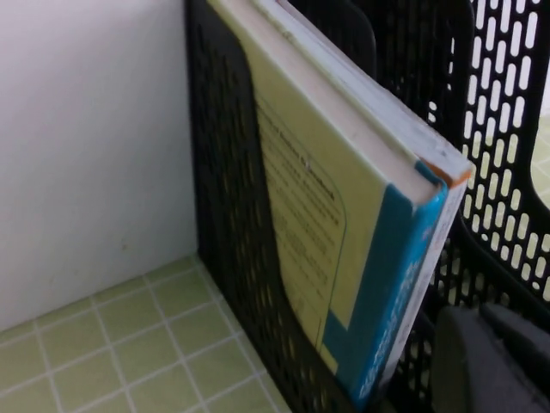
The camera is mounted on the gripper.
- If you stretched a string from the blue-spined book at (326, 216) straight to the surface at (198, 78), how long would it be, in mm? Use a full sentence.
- Taking depth into account, the blue-spined book at (326, 216) and the surface at (198, 78) are 160 millimetres apart.
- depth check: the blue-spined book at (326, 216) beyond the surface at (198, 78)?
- No.
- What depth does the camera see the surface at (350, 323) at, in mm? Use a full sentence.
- Measured from the camera, the surface at (350, 323) is 287 millimetres away.
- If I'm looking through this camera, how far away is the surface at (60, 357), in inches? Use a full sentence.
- From the lens, the surface at (60, 357) is about 18 inches away.
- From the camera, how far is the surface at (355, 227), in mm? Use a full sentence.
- The distance from the camera to the surface at (355, 227) is 242 millimetres.
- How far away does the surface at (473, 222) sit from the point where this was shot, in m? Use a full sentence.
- The range from the camera to the surface at (473, 222) is 0.52 metres.
